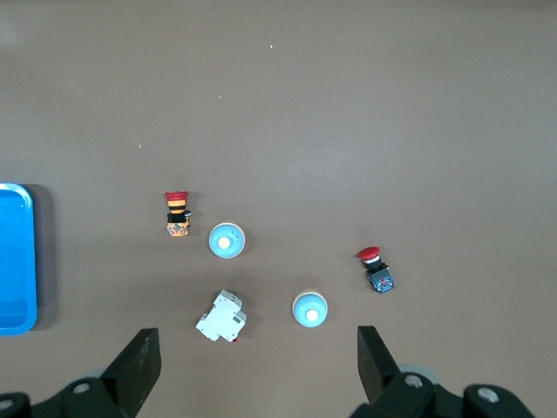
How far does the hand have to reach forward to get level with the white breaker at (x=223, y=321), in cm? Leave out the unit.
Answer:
40.1
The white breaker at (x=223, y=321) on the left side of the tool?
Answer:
Yes
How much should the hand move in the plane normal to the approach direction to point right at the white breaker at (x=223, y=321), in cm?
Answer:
left 8.4 / down 18.0
